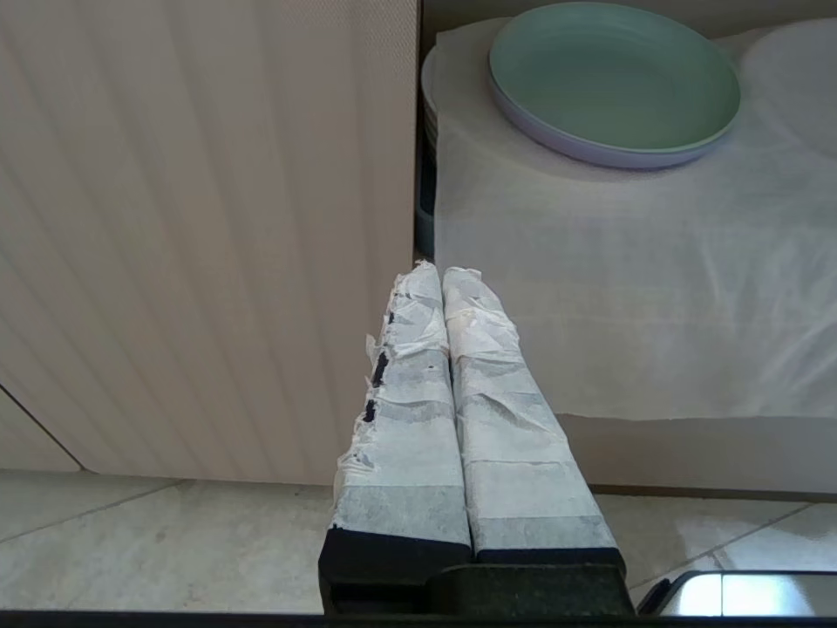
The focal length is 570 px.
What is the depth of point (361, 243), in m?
0.378
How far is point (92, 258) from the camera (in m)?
0.398
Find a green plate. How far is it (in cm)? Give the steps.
Location: (615, 84)
Endpoints: (487, 59), (736, 112)
Apparent size = √((736 − 487)² + (112 − 59)²) = 255 px
Real size ≈ 19.5 cm
Depth = focal length × real size / apparent size = 570 × 19.5 / 255 = 43.6 cm
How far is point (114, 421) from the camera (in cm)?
58.6
